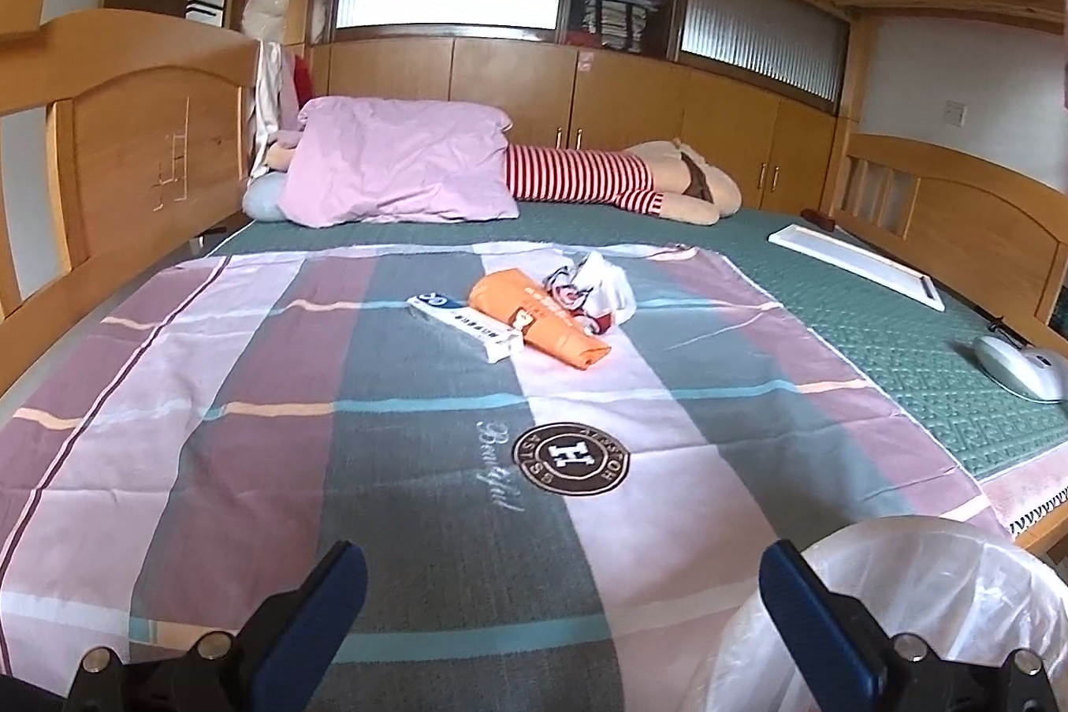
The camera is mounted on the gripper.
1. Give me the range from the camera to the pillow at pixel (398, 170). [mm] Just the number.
854
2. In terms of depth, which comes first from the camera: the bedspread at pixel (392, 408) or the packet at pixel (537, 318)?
bedspread
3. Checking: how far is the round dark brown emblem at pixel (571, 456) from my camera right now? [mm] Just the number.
343
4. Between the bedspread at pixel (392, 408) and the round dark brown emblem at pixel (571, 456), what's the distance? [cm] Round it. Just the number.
15
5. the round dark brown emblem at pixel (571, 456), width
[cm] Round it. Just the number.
8
